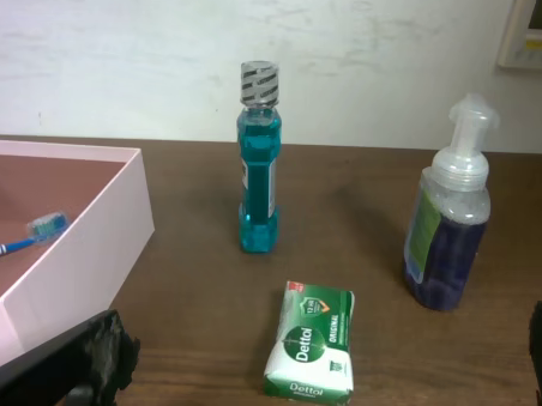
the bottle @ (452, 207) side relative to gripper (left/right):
Right.
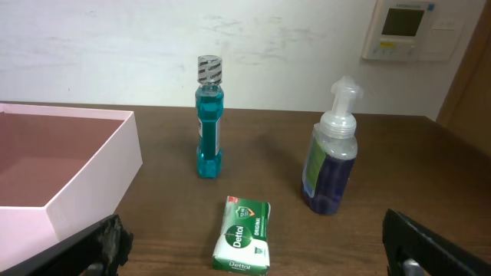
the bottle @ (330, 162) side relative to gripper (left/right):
Right.
